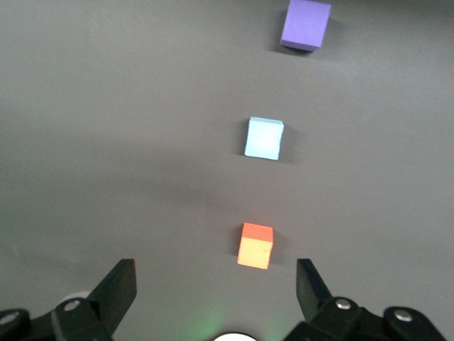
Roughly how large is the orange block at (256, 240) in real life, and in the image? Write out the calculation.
Physical size ≈ 8.2 cm
Opposite edges: (252, 266), (259, 225)
Apparent size = √((259 − 252)² + (266 − 225)²) = 42 px
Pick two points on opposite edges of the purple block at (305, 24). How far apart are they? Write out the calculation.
Physical size ≈ 6.4 cm
Opposite edges: (285, 20), (325, 29)
Apparent size = √((325 − 285)² + (29 − 20)²) = 41 px
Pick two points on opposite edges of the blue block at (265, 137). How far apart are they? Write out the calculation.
Physical size ≈ 5.8 cm
Opposite edges: (247, 135), (280, 140)
Apparent size = √((280 − 247)² + (140 − 135)²) = 33 px
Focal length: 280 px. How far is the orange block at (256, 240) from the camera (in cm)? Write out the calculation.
Depth = focal length × physical size / apparent size = 280 × 8.2 / 42 = 54.7 cm
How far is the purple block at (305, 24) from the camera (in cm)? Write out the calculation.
Depth = focal length × physical size / apparent size = 280 × 6.4 / 41 = 43.7 cm
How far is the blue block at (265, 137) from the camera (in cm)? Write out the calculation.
Depth = focal length × physical size / apparent size = 280 × 5.8 / 33 = 49.2 cm
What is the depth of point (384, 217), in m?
0.548
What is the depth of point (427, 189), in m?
0.522
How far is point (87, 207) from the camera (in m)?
0.627
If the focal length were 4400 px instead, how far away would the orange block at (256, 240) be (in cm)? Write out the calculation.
Depth = focal length × physical size / apparent size = 4400 × 8.2 / 42 = 859.0 cm
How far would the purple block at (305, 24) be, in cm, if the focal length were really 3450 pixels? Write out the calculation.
Depth = focal length × physical size / apparent size = 3450 × 6.4 / 41 = 538.5 cm
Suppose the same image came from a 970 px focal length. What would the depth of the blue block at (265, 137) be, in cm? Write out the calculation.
Depth = focal length × physical size / apparent size = 970 × 5.8 / 33 = 170.5 cm
